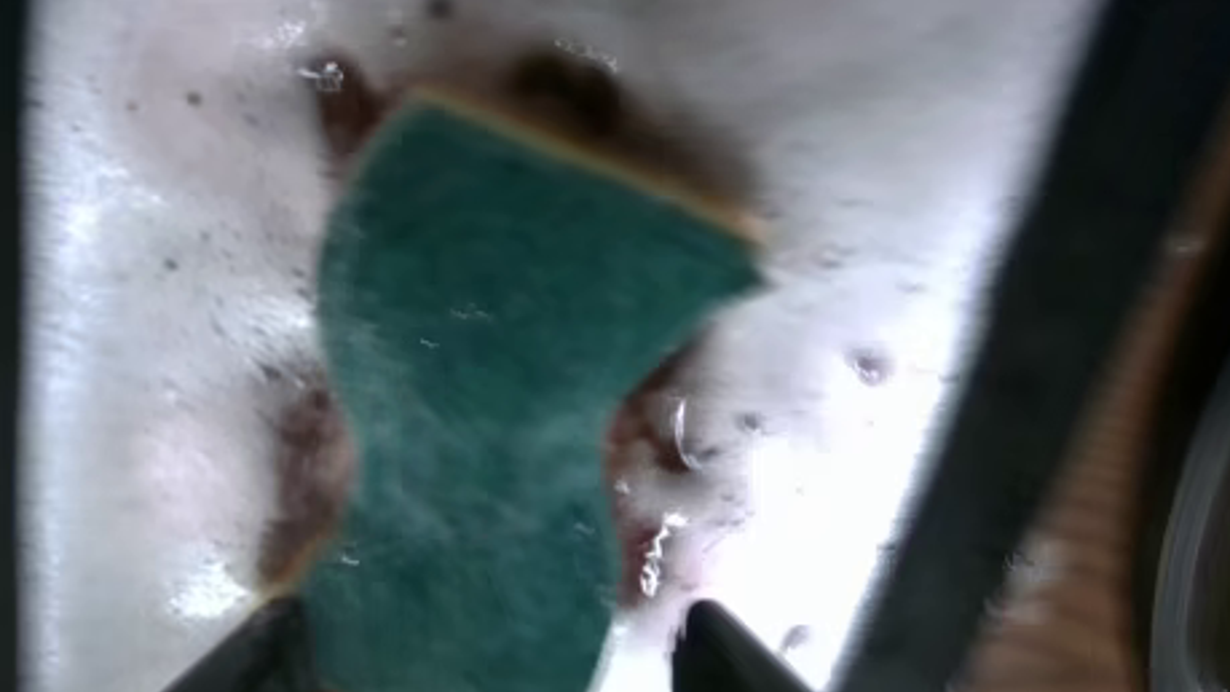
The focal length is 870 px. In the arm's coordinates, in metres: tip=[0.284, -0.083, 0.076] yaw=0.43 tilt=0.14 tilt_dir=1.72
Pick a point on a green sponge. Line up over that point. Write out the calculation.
Green sponge: pixel (526, 266)
Where the gripper would land: (475, 423)
Gap right in the image: about 0.008 m
Gap up in the image: about 0.028 m
Image right, in the arm's axes = (cos(yaw), sin(yaw)) = (cos(0.43), sin(0.43)) = (0.909, 0.417)
Image up, in the arm's axes = (-sin(yaw), cos(yaw)) = (-0.417, 0.909)
Move = gap right * image right + gap up * image up = 0.008 * (0.909, 0.417) + 0.028 * (-0.417, 0.909) = (-0.004, 0.029) m
New position = tip + move = (0.284, -0.083) + (-0.004, 0.029) = (0.280, -0.054) m
Length of the move = sqrt((-0.004)^2 + 0.029^2) = 0.029 m
Lined up before the move (within 0.02 m)? 0.029 >= 0.02, so no
